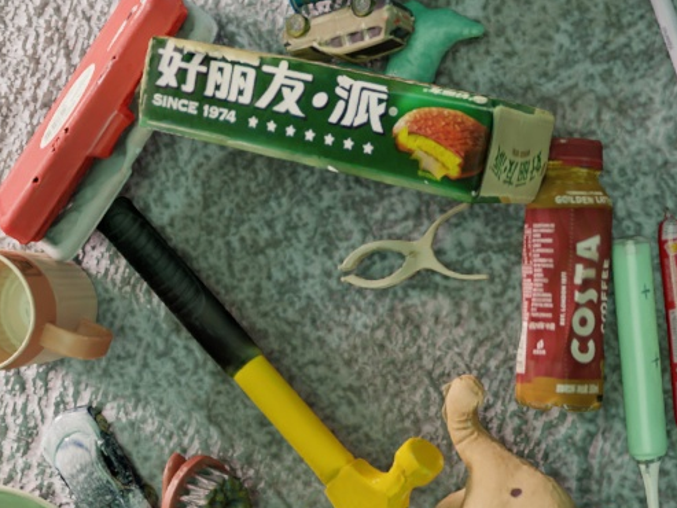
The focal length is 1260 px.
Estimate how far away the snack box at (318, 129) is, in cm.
79.5
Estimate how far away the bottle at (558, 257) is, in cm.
81.9
